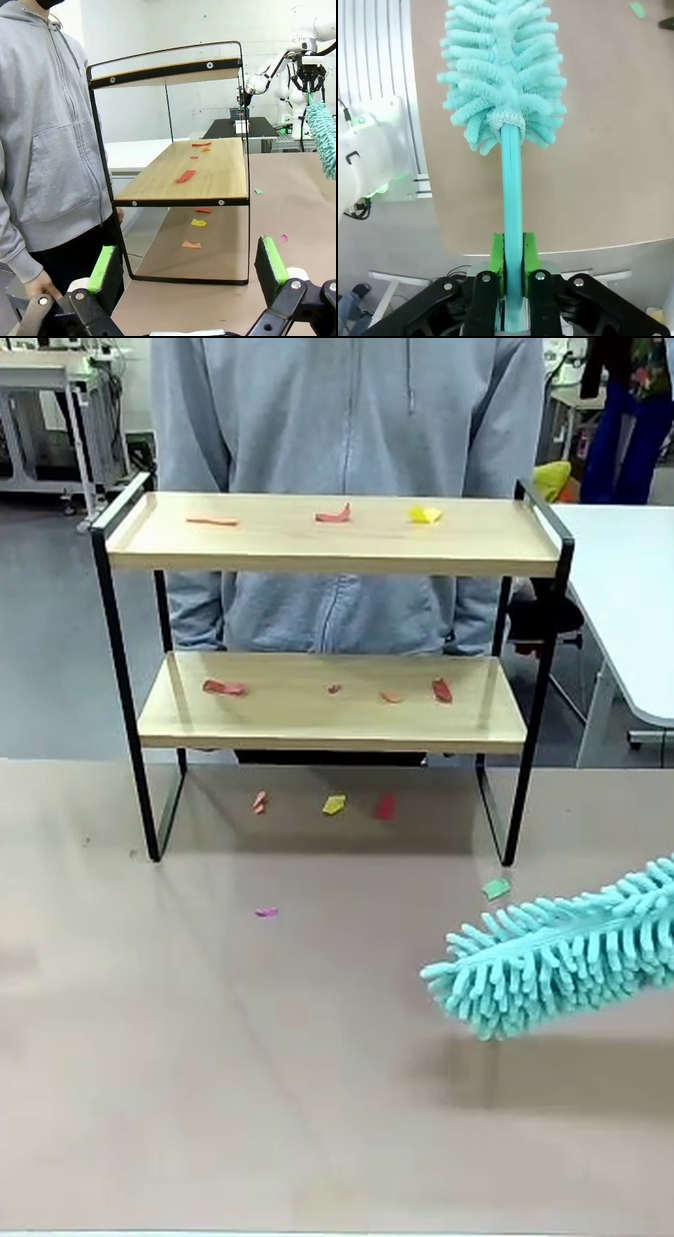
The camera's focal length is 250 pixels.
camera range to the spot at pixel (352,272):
1.58 metres
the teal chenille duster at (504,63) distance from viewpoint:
0.12 metres
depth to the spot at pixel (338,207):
0.31 metres
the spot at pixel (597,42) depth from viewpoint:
0.33 metres
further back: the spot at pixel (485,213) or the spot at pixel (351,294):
the spot at pixel (351,294)
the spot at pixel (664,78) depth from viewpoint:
0.34 metres
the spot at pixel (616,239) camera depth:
0.43 metres
